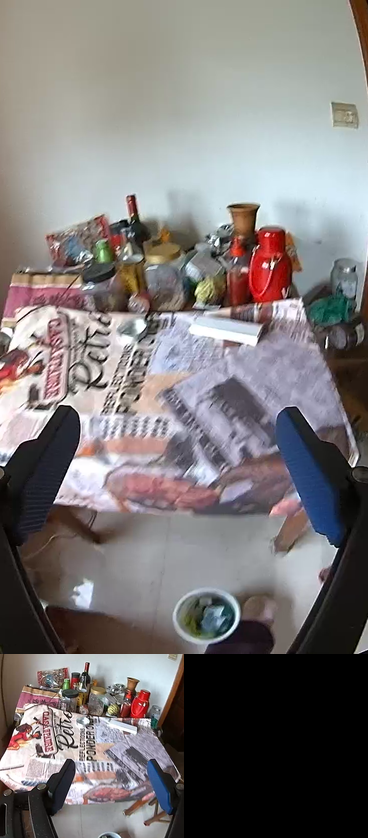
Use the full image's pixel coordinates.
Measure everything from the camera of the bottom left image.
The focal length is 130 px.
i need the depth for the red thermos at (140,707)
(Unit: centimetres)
66.1
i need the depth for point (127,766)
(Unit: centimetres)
48.8
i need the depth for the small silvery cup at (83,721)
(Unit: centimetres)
65.7
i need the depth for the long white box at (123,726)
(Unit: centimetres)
66.3
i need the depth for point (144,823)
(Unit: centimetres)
91.3
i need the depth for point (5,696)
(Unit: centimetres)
87.2
